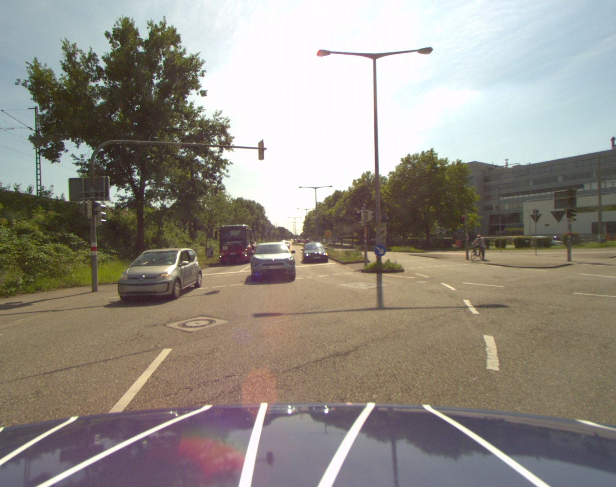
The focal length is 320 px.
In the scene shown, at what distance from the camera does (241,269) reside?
64.0 ft

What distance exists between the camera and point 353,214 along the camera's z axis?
56.4 m

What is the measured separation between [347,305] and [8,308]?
9.52 m

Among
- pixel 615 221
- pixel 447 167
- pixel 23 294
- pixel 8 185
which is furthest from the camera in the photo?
pixel 615 221

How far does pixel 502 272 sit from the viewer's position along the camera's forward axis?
16.1m

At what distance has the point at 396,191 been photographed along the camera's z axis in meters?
55.3

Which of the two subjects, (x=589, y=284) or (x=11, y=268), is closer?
(x=11, y=268)

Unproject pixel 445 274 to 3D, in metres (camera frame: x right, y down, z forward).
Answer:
(6.00, 1.40, 15.27)

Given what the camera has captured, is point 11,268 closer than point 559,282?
Yes

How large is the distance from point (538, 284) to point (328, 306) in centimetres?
798

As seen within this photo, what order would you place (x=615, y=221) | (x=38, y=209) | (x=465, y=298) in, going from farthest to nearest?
1. (x=615, y=221)
2. (x=38, y=209)
3. (x=465, y=298)

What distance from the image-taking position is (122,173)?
87.9ft

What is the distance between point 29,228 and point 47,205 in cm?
644

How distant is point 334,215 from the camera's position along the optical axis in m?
68.3

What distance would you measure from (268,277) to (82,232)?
1285 cm

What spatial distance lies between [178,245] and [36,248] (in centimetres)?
2135

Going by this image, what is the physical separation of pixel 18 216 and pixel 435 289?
57.7 ft

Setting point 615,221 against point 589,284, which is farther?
point 615,221

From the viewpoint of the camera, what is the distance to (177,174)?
22027 millimetres

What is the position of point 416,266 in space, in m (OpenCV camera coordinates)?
(6.33, 1.40, 20.32)

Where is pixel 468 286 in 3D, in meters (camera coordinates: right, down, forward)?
(5.10, 1.42, 11.22)

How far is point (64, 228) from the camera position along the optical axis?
15131 millimetres

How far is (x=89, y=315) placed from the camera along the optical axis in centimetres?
716
